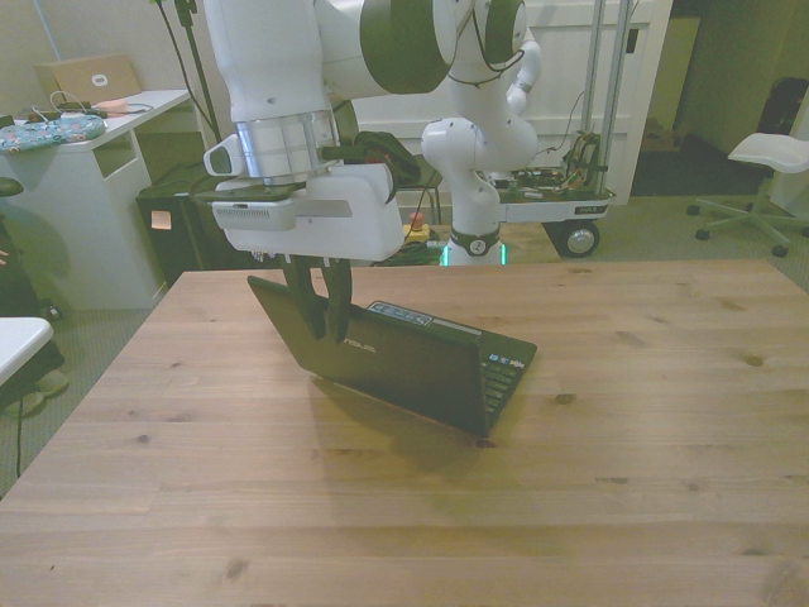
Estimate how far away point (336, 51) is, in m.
0.421
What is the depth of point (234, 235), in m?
0.497
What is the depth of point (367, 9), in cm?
39.7
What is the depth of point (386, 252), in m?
0.413
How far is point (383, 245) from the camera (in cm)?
40.8
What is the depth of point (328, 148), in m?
0.414
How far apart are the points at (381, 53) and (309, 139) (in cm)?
9.3
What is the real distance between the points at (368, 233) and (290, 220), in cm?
8.6
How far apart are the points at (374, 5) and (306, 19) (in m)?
0.058
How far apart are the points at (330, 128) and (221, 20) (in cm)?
10.8
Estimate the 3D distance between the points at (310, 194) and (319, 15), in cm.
15.1
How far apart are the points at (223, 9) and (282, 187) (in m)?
0.134
